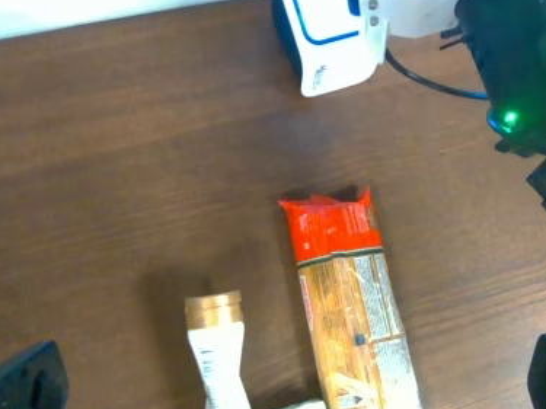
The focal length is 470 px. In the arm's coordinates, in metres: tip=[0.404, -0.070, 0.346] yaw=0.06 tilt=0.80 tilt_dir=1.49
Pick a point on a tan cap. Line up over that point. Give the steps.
Tan cap: at (214, 310)
Going straight down, the gripper lands at: (244, 360)
Gap right in the picture ≈ -0.028 m
Gap up in the picture ≈ 0.039 m
Picture right, in the arm's axes = (cos(yaw), sin(yaw)) = (cos(0.06), sin(0.06)) = (0.998, 0.060)
Picture up, in the arm's axes = (-sin(yaw), cos(yaw)) = (-0.060, 0.998)
Move = gap right × picture right + gap up × picture up = -0.028 × (0.998, 0.060) + 0.039 × (-0.060, 0.998) = (-0.030, 0.037) m
Goal = tip + move = (0.404, -0.070) + (-0.030, 0.037) = (0.374, -0.033) m
Distance to move = √((-0.030)² + 0.037²) = 0.048 m
Already lined up (within 0.02 m)? 0.048 ≥ 0.02, so no
